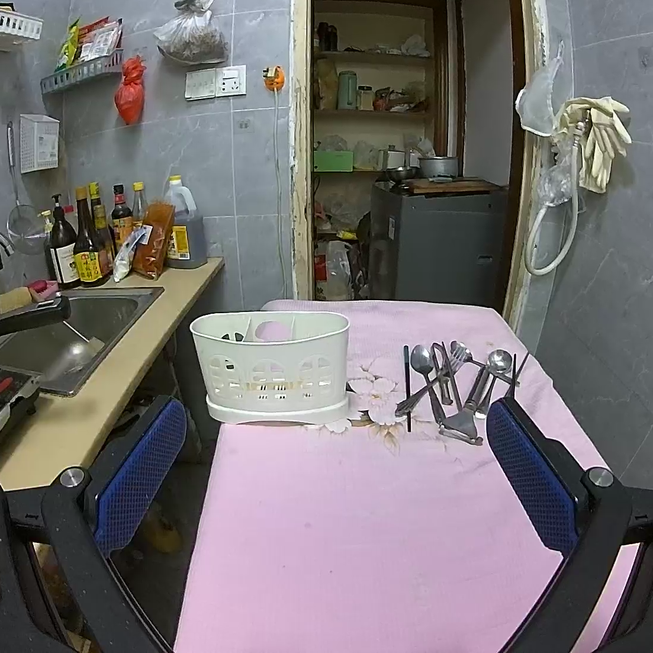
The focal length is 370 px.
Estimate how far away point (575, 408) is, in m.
0.913
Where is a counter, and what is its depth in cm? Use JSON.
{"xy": [64, 428], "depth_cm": 36.6}
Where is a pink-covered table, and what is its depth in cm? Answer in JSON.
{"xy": [360, 523], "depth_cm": 30.6}
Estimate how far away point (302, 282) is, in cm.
107.1
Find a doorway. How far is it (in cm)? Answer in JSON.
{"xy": [402, 150], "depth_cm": 215.2}
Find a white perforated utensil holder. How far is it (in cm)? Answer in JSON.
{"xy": [274, 366], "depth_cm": 39.5}
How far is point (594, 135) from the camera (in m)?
0.701
